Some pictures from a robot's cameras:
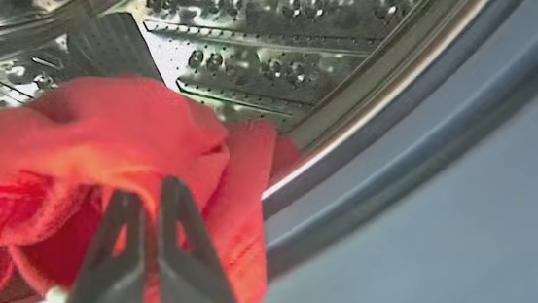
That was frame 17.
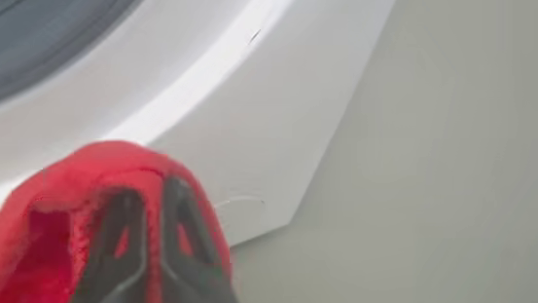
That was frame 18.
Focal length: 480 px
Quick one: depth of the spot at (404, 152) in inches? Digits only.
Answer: 28.4
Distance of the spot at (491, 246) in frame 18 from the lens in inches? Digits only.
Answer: 25.3
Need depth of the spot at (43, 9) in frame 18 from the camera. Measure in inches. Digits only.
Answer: 9.7
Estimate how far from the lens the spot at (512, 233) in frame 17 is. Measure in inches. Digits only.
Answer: 6.6
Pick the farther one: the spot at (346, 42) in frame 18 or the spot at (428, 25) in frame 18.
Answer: spot at (428, 25) in frame 18
